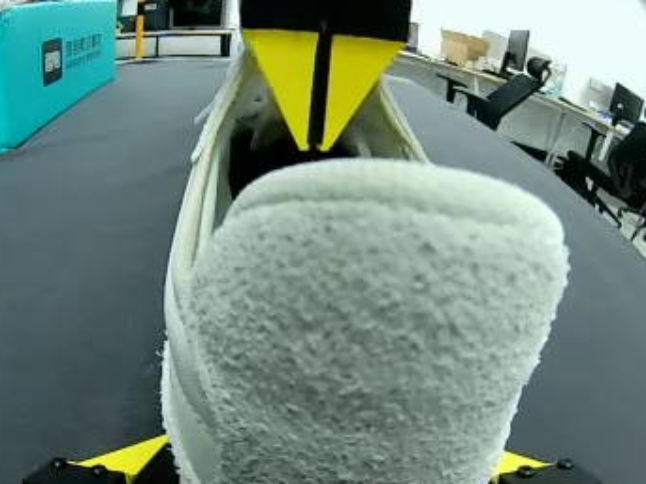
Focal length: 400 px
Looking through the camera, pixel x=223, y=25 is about 93.1in away.
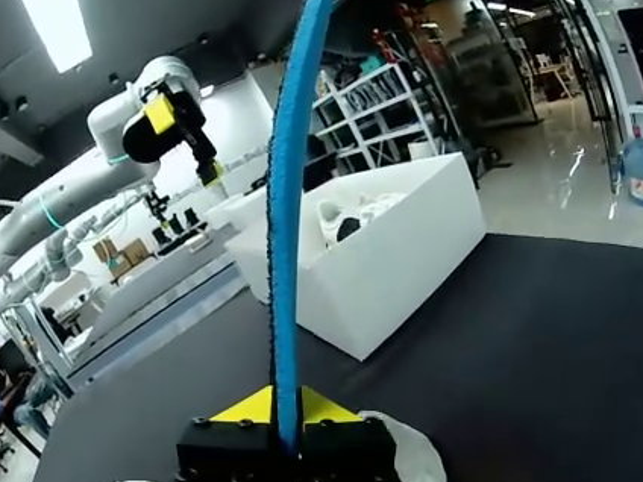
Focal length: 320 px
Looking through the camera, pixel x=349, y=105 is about 146.8in away.
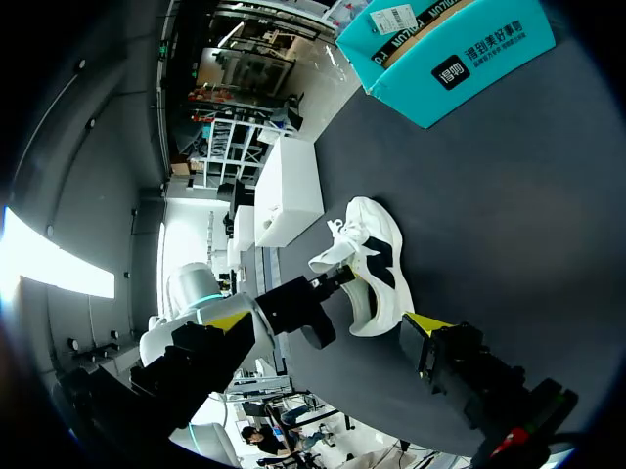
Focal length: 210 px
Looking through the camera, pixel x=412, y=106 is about 10.7in away.
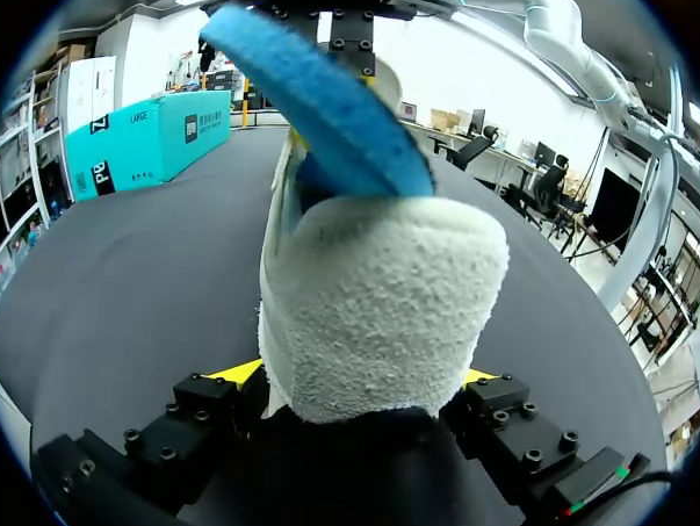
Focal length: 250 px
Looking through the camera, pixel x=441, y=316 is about 2.0in away.
